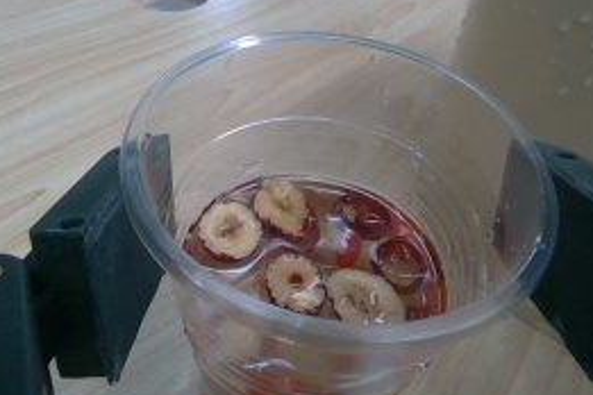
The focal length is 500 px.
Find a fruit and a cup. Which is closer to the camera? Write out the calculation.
Fruit: at (366, 298), depth ≈ 9.3 cm
Cup: at (328, 107), depth ≈ 12.0 cm
Compare the depths: 9.3 < 12.0
Closer to the camera: fruit
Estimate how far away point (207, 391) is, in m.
0.14
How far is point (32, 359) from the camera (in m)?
0.05
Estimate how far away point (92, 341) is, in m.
0.07
